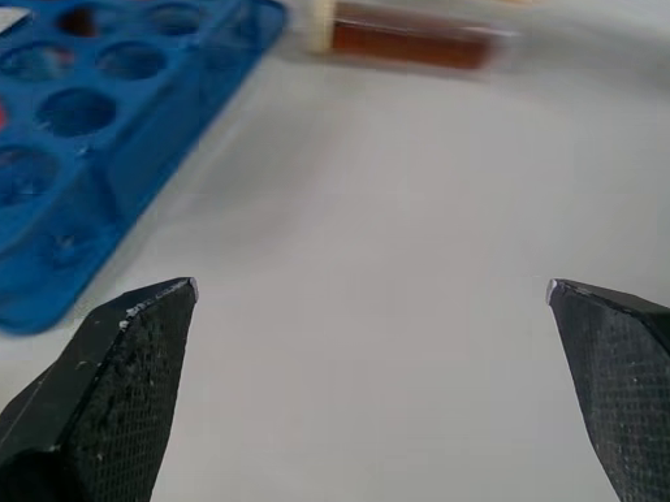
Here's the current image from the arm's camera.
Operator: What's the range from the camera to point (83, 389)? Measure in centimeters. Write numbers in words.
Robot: Six centimetres.
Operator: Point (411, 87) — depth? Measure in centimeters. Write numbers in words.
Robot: Twenty-nine centimetres.
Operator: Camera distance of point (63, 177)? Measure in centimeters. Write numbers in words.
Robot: Seventeen centimetres.
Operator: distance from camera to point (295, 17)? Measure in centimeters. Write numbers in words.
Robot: Thirty-three centimetres.
